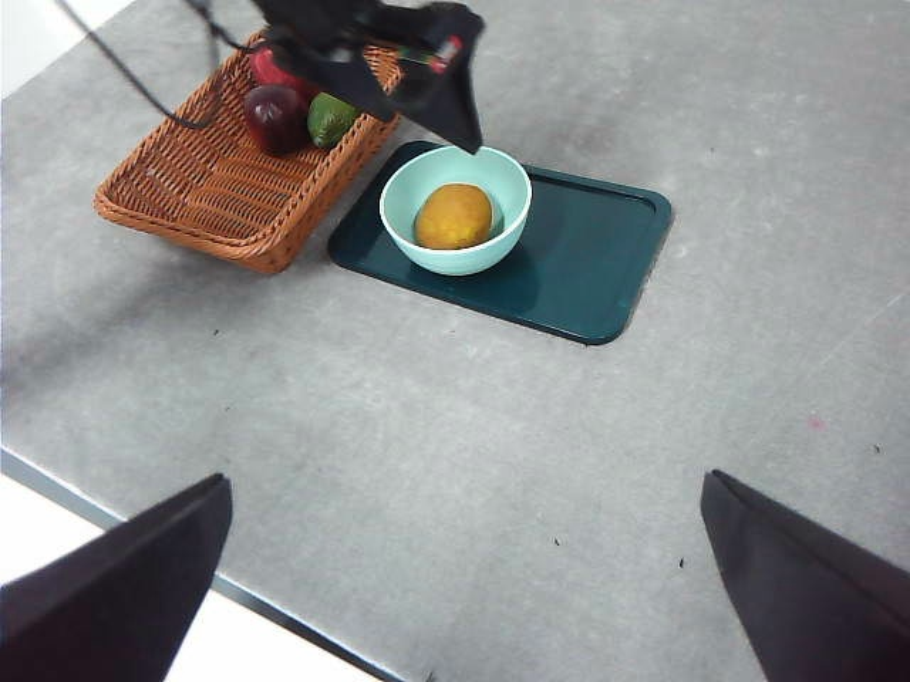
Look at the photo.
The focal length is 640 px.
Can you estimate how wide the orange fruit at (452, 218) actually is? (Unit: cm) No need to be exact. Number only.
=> 6
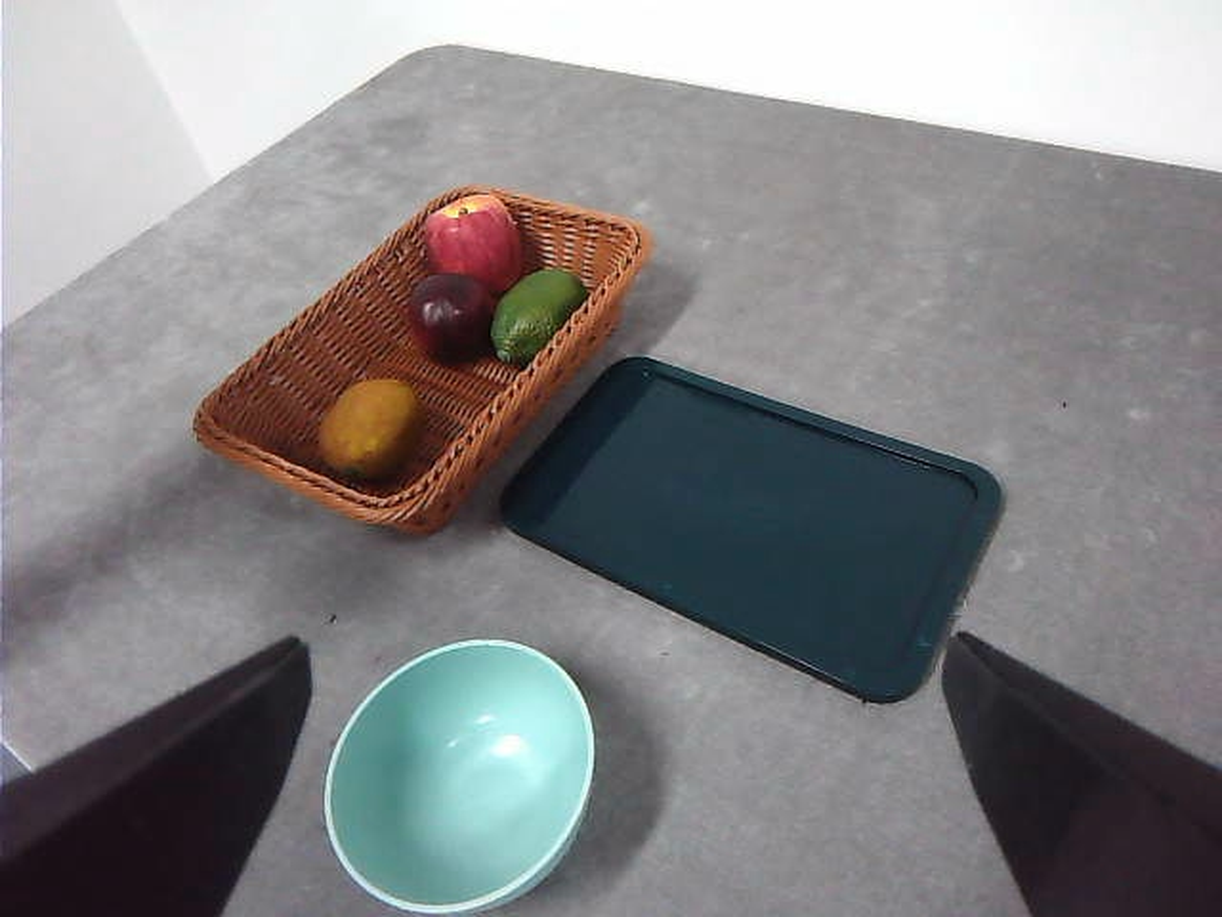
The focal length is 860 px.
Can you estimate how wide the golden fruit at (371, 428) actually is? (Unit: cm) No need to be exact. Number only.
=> 6
